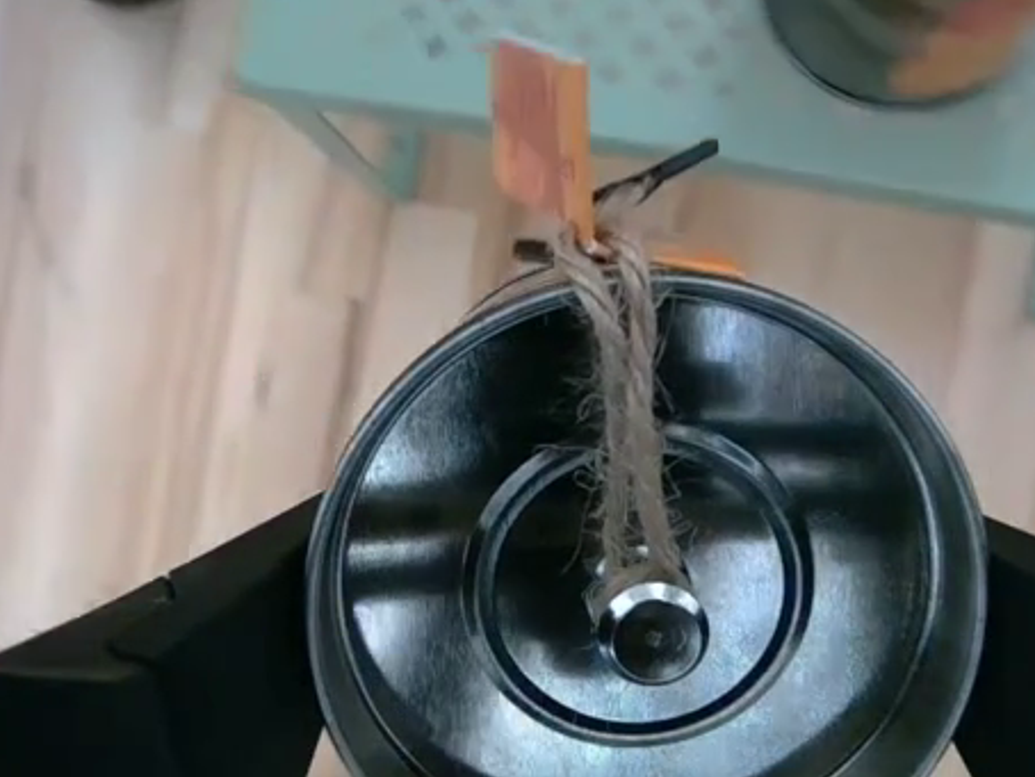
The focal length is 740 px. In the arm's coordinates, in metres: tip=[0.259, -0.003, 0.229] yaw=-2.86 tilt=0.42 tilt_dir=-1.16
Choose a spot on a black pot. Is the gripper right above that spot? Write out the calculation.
Black pot: pixel (479, 700)
Where the gripper would land: (628, 524)
Offset right in the picture ≈ -0.018 m
Offset up in the picture ≈ -0.018 m
Picture right, in the arm's axes = (cos(yaw), sin(yaw)) = (cos(-2.86), sin(-2.86)) = (-0.961, -0.278)
Picture up, in the arm's axes = (-sin(yaw), cos(yaw)) = (0.278, -0.961)
Move = offset right × picture right + offset up × picture up = -0.018 × (-0.961, -0.278) + (-0.018) × (0.278, -0.961) = (0.012, 0.022) m
New position = tip + move = (0.259, -0.003) + (0.012, 0.022) = (0.271, 0.019) m
Length of the move = √(0.012² + 0.022²) = 0.025 m
Lined up (within 0.02 m)? 0.025 ≥ 0.02, so no
